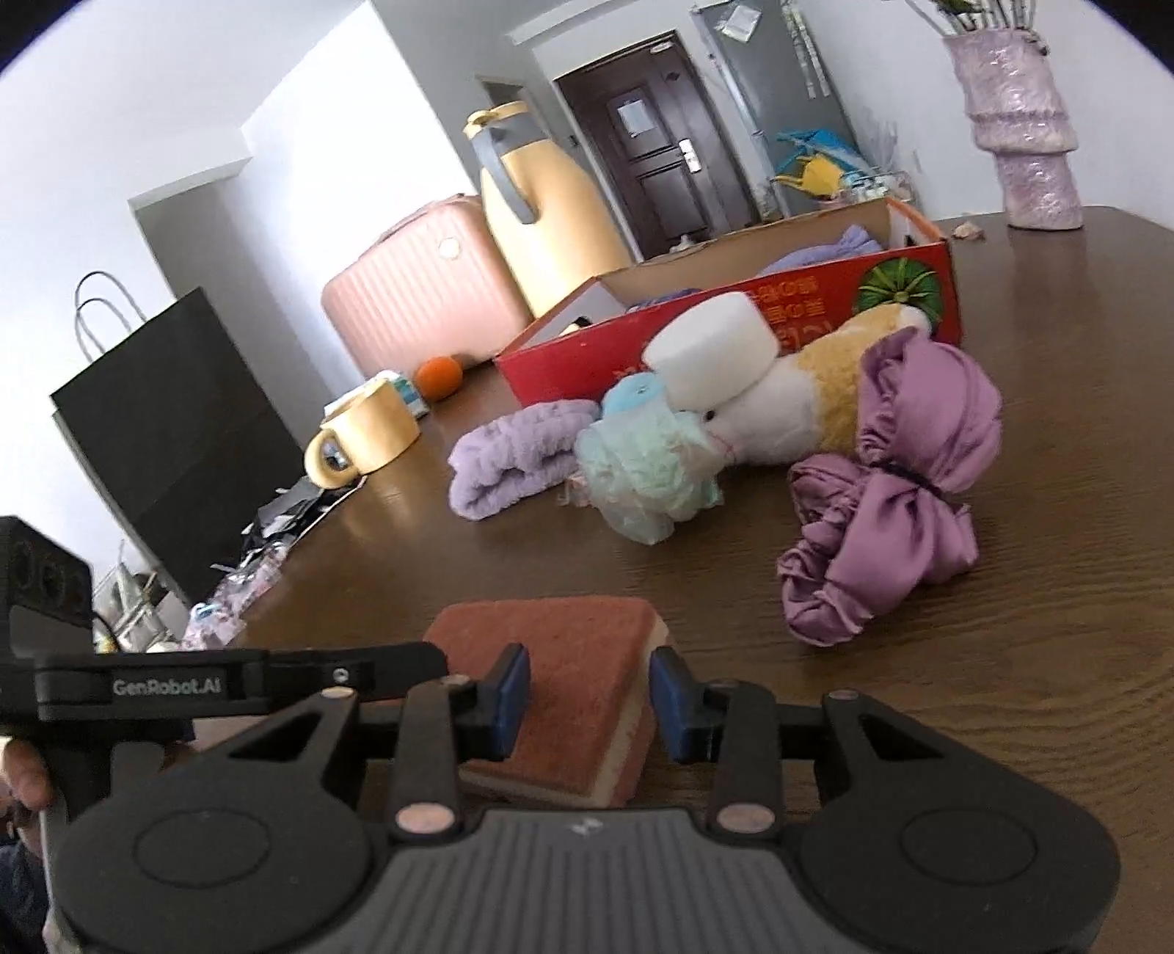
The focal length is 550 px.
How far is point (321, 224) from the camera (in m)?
2.77
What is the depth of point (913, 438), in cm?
14.8
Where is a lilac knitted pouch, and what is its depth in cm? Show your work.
Pixel: (515, 455)
Edge pixels: (449, 488), (598, 417)
Size in pixels = √((598 - 449)² + (488 - 417)²) = 165 px
Actual size ≈ 10.5 cm
Depth = focal length × actual size / size in pixels = 550 × 10.5 / 165 = 35.0 cm
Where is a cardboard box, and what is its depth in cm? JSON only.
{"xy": [588, 343], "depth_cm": 36.2}
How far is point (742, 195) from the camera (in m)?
3.89
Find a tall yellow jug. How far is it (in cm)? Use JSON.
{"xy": [556, 233], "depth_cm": 55.3}
